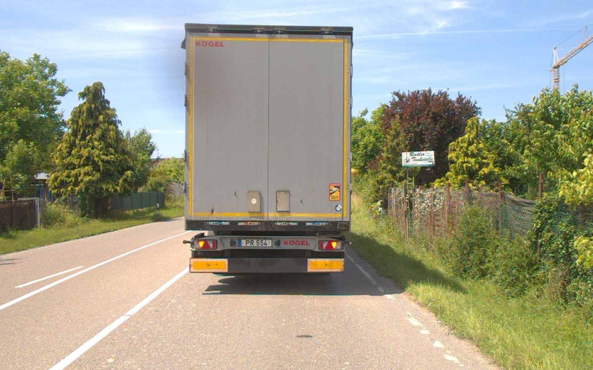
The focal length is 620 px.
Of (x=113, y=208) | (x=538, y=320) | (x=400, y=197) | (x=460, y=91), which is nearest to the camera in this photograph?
(x=538, y=320)

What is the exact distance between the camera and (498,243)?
10902mm

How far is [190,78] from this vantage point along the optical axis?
933 centimetres

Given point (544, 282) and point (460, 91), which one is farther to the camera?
point (460, 91)

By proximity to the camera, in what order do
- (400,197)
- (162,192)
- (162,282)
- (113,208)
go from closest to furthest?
(162,282) < (400,197) < (113,208) < (162,192)

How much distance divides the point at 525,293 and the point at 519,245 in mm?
735

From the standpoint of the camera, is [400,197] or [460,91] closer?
[400,197]

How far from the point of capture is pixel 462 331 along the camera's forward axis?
22.1 ft

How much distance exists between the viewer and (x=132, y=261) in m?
14.3

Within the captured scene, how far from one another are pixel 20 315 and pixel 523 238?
7.33 meters

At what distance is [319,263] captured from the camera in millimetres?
9446

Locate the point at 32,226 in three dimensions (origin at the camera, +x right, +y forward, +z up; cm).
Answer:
(-1190, 2811, -179)

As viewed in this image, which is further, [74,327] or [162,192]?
[162,192]

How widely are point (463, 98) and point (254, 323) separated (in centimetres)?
3076

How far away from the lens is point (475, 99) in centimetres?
3595

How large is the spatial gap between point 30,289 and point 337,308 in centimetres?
518

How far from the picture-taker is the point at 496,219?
1159 cm

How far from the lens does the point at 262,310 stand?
8395 mm

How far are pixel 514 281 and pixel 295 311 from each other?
3734mm

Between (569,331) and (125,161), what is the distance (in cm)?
3167

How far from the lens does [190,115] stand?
9.33m

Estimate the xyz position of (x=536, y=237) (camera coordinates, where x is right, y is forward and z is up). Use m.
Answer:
(3.69, 9.44, -0.78)

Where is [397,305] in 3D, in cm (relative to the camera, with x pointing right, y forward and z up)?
(141, 865, -161)
